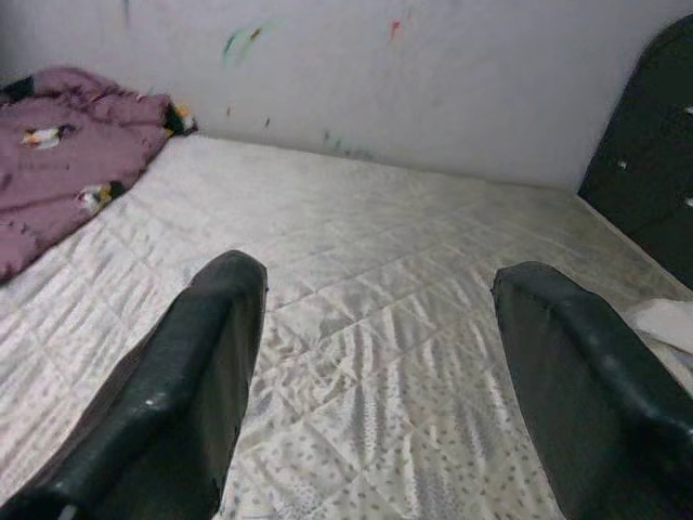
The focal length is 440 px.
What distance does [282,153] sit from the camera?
1.353 metres

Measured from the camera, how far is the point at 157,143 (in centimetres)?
120.4

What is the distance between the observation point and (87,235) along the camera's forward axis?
824 mm

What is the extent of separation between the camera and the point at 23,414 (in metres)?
0.503

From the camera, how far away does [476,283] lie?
904 mm

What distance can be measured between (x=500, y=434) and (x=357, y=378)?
0.203 metres

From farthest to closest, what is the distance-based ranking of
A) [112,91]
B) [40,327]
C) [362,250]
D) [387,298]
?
[112,91] → [362,250] → [387,298] → [40,327]

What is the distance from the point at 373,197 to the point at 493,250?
1.125 ft

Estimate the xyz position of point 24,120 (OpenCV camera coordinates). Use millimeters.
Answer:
(-817, -342, 1121)

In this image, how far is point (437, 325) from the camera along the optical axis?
0.763 m

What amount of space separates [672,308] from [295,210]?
29.82 inches

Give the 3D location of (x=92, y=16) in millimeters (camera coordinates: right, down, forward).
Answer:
(-714, -670, 1242)

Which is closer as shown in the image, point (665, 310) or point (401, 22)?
point (665, 310)

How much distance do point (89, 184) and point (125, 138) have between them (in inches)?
11.23

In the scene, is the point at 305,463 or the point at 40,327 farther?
the point at 40,327

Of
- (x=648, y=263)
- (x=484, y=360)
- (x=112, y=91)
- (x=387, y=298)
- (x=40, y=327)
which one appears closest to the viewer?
(x=40, y=327)

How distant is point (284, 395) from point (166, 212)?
1.783 ft

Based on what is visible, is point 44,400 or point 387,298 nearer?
point 44,400

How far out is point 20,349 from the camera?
580 millimetres

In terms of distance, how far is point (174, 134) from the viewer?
1325 mm

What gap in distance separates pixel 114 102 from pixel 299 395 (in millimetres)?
1103

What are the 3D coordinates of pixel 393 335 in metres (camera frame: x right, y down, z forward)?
(0.076, 0.129, 0.721)

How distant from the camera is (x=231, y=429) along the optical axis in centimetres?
7.9
